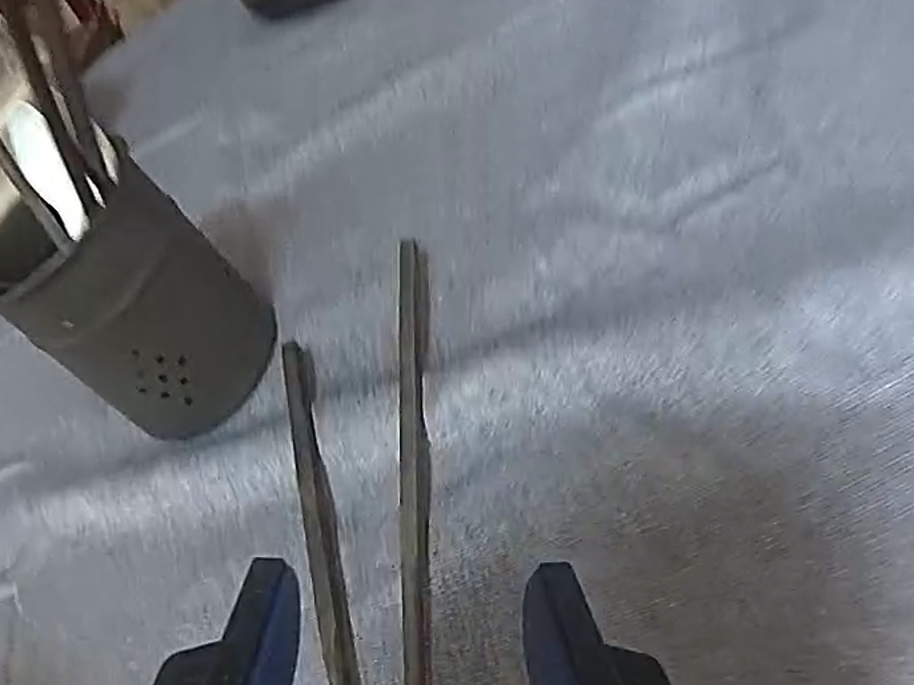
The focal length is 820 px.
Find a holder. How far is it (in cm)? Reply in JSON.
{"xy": [137, 305], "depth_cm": 27.4}
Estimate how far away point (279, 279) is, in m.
0.351
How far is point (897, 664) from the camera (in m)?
0.160
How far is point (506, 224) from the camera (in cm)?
30.3
